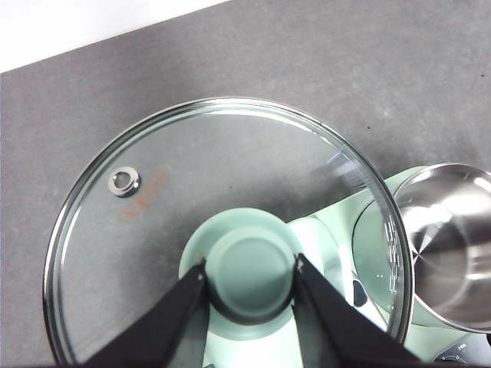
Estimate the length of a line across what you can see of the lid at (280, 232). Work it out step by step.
Actual size ≈ 14.9 cm
Edges: (53, 232), (403, 232)
Size in pixels = 403 − 53 = 350 px
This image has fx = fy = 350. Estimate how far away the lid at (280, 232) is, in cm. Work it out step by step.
Distance from the camera = focal length × actual size / size in pixels = 350 × 14.9 / 350 = 14.9 cm
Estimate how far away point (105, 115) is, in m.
0.487
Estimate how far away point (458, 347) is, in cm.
37.1
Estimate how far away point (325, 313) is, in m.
0.083
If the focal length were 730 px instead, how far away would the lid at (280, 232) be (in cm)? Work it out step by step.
Distance from the camera = focal length × actual size / size in pixels = 730 × 14.9 / 350 = 31.1 cm
